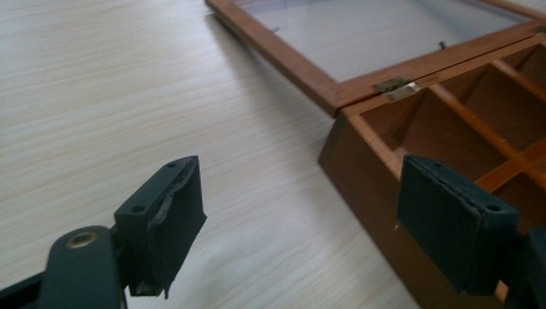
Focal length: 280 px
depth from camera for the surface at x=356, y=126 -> In this image, the depth of the surface at x=356, y=126 is roughly 14.2 centimetres.
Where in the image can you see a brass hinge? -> x=394, y=88
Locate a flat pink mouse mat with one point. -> The camera can't see the flat pink mouse mat from here.
